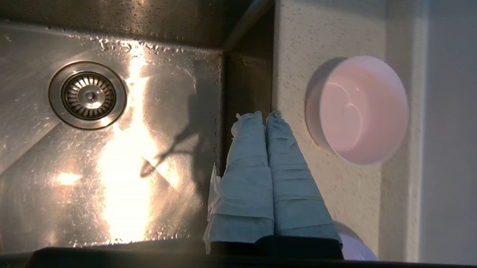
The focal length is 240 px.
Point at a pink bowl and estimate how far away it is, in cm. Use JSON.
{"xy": [359, 109], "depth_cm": 30.9}
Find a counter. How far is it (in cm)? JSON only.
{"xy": [335, 186], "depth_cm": 31.0}
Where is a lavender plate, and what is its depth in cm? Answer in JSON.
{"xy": [356, 249], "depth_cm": 29.3}
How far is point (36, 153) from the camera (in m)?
0.361
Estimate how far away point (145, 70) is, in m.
0.417
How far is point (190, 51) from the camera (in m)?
0.441
